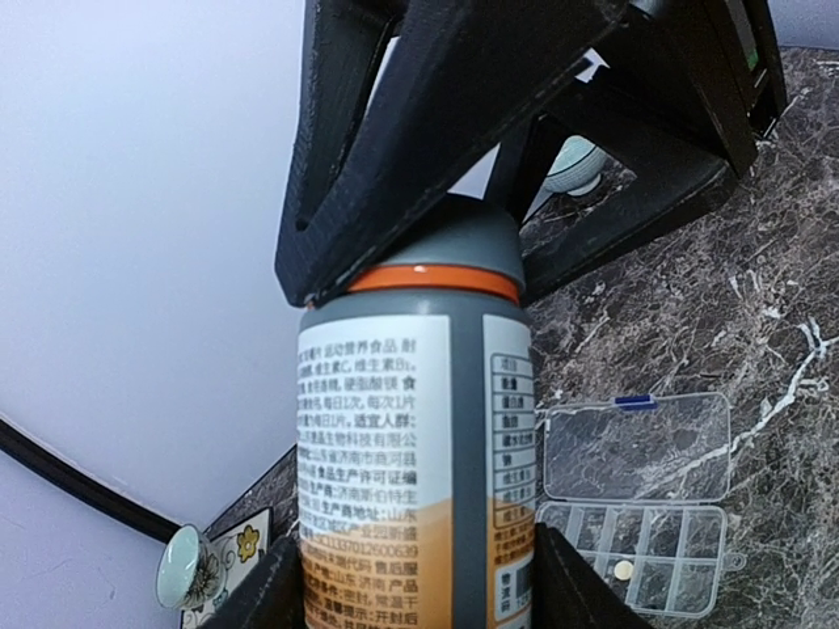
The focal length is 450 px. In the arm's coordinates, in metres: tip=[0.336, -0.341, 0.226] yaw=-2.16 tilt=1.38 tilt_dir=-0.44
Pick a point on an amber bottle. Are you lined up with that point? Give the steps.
Amber bottle: pixel (413, 434)
Going straight down, the gripper lands at: (419, 554)
Gap right in the picture ≈ 0.025 m
Gap up in the picture ≈ 0.004 m
Picture right, in the arm's axes = (cos(yaw), sin(yaw)) = (cos(-2.16), sin(-2.16)) = (-0.556, -0.831)
Picture up, in the arm's axes = (-sin(yaw), cos(yaw)) = (0.831, -0.556)
Move = gap right × picture right + gap up × picture up = 0.025 × (-0.556, -0.831) + 0.004 × (0.831, -0.556) = (-0.011, -0.023) m
New position = tip + move = (0.336, -0.341) + (-0.011, -0.023) = (0.325, -0.364) m
Length of the move = √((-0.011)² + (-0.023)²) = 0.025 m
Lined up (within 0.02 m)? 0.025 ≥ 0.02, so no
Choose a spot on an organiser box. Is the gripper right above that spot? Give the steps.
Organiser box: pixel (636, 452)
Going straight down, the gripper lands at: (419, 554)
Gap right in the picture ≈ 0.029 m
Gap up in the picture ≈ 0.118 m
Picture right, in the arm's axes = (cos(yaw), sin(yaw)) = (cos(-2.16), sin(-2.16)) = (-0.556, -0.831)
Picture up, in the arm's axes = (-sin(yaw), cos(yaw)) = (0.831, -0.556)
Move = gap right × picture right + gap up × picture up = 0.029 × (-0.556, -0.831) + 0.118 × (0.831, -0.556) = (0.082, -0.090) m
New position = tip + move = (0.336, -0.341) + (0.082, -0.090) = (0.418, -0.431) m
Length of the move = √(0.082² + (-0.090)²) = 0.122 m
Lined up (within 0.02 m)? 0.122 ≥ 0.02, so no
